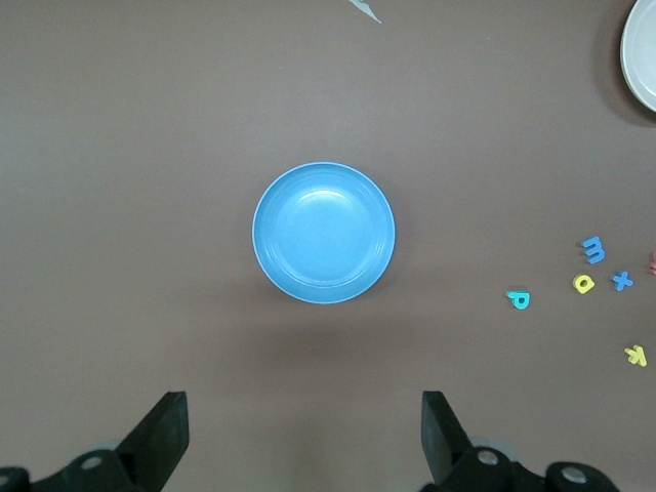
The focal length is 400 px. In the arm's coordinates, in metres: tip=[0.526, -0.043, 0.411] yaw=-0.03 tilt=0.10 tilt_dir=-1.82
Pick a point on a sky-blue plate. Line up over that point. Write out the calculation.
Sky-blue plate: pixel (325, 232)
Where the gripper would land: (329, 242)
Gap right in the image ≈ -0.006 m
Gap up in the image ≈ 0.015 m
Image right, in the arm's axes = (cos(yaw), sin(yaw)) = (cos(-0.03), sin(-0.03)) = (1.000, -0.030)
Image up, in the arm's axes = (-sin(yaw), cos(yaw)) = (0.030, 1.000)
Move = gap right · image right + gap up · image up = -0.006 · (1.000, -0.030) + 0.015 · (0.030, 1.000) = (-0.006, 0.015) m
Target = tip + move = (0.526, -0.043) + (-0.006, 0.015) = (0.520, -0.028) m
Length of the move = √((-0.006)² + 0.015²) = 0.016 m
Lined up before the move (within 0.02 m)? 0.016 < 0.02, so yes
